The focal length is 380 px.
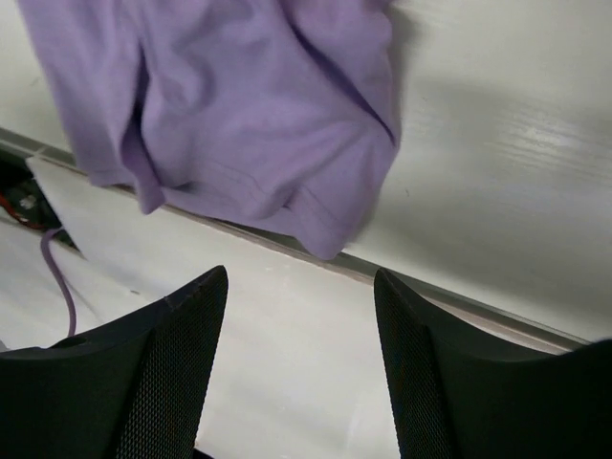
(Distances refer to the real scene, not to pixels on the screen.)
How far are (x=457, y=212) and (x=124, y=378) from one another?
0.532 feet

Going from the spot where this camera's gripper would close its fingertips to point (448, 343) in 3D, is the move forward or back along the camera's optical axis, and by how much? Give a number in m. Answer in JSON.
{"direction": "back", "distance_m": 0.074}

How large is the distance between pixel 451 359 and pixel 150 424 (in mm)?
64

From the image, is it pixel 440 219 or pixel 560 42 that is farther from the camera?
pixel 440 219

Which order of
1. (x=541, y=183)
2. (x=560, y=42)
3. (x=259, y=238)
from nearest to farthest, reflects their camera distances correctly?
1. (x=560, y=42)
2. (x=541, y=183)
3. (x=259, y=238)

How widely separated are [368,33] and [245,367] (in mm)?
334

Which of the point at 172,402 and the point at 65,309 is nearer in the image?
the point at 172,402

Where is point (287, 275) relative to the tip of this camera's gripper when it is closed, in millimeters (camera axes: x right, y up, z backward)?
(-13, -15, -110)

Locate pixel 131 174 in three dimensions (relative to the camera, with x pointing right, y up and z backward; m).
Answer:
(-0.103, 0.029, -0.209)

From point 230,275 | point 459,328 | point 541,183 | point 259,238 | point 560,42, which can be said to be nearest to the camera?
point 459,328

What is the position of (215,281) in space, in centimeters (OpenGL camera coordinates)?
(-3.4, -1.9, -12.9)

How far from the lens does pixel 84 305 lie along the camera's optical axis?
0.454 m

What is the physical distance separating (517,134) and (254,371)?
1.056 ft

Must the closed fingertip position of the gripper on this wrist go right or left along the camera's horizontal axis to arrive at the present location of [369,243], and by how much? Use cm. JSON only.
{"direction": "right", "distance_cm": 3.8}

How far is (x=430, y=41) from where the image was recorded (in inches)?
5.74

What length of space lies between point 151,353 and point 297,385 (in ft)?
1.002

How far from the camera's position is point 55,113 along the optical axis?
0.853 ft

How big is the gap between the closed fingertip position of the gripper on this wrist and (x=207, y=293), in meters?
0.041

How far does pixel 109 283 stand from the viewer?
0.385 meters

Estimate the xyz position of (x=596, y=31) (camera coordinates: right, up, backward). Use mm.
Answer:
(95, 66, -125)

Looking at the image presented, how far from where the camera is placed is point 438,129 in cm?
16.6

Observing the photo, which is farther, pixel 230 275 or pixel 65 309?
pixel 65 309

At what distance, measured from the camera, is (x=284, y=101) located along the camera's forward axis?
182mm

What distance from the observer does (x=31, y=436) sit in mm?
52

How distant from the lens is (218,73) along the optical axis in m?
0.187

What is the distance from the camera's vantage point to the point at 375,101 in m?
0.159

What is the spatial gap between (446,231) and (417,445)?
129mm
